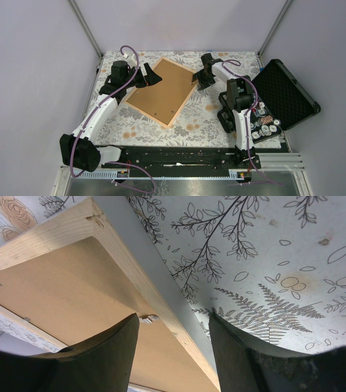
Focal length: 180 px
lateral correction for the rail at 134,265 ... Left
